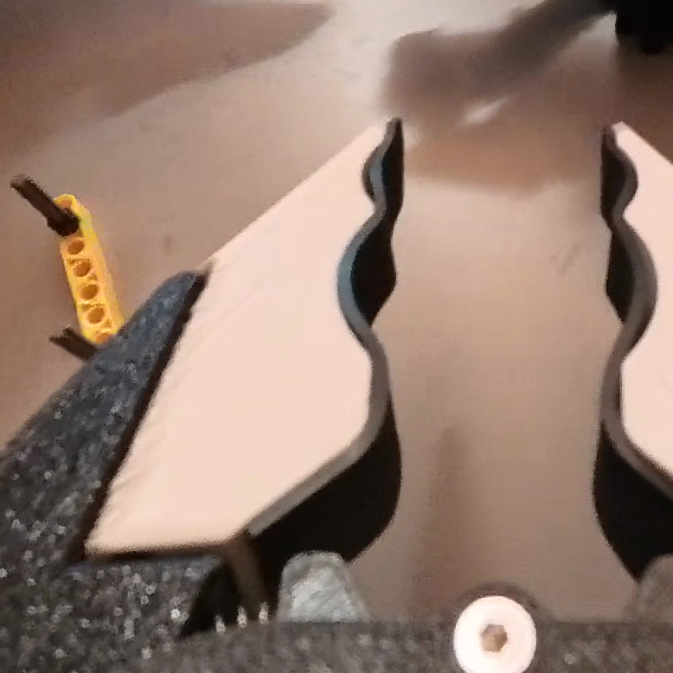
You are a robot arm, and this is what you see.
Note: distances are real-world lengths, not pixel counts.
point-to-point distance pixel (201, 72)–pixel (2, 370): 11 centimetres.
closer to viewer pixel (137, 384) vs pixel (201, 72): Pixel (137, 384).
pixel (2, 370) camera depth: 22 centimetres.
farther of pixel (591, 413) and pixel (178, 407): Pixel (591, 413).
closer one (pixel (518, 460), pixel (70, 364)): Pixel (518, 460).
